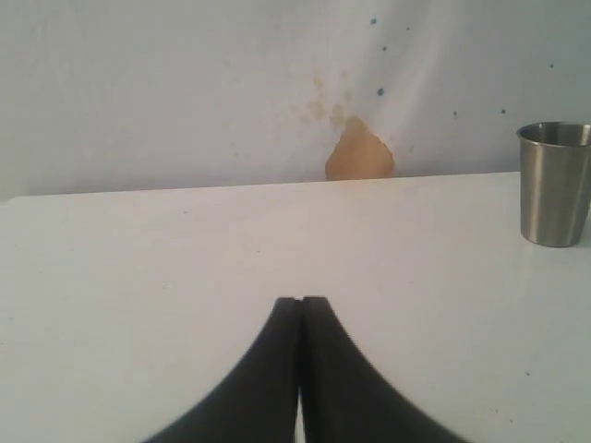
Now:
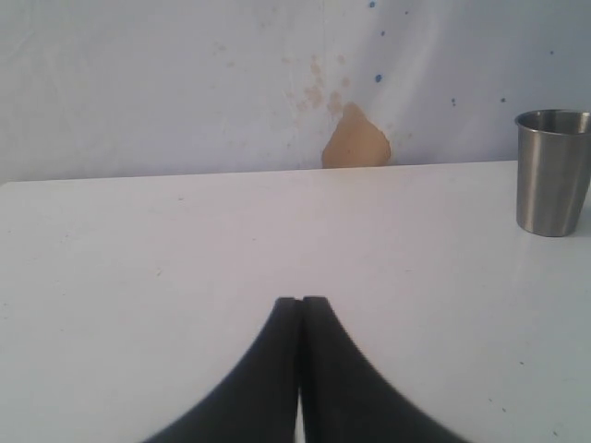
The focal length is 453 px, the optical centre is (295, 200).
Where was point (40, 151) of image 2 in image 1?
[46, 165]
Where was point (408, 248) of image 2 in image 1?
[413, 260]
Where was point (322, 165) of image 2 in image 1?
[326, 177]
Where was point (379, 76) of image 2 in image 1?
[381, 89]
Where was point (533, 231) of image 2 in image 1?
[537, 241]
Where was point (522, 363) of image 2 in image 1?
[529, 374]
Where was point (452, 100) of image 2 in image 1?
[454, 112]
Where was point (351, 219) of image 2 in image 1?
[355, 231]
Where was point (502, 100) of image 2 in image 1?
[503, 111]
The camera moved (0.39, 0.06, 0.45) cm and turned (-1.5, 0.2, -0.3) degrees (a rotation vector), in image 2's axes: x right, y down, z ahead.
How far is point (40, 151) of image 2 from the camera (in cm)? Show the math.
Same point in image 1: (46, 165)
Lens distortion: small
With the camera's turn undone = (46, 165) rotated by (1.5, -0.2, 0.3) degrees = (44, 152)
Disparity in x = 44 - 40 = 4 px, too small to triangulate
Depth by eye ~ 80.2 cm
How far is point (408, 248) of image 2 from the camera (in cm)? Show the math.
Same point in image 1: (413, 260)
Lens distortion: small
With the camera's turn undone = (413, 260) rotated by (1.5, -0.2, 0.3) degrees = (411, 249)
Disparity in x = 411 - 408 = 3 px, too small to triangulate
Depth by eye ~ 49.5 cm
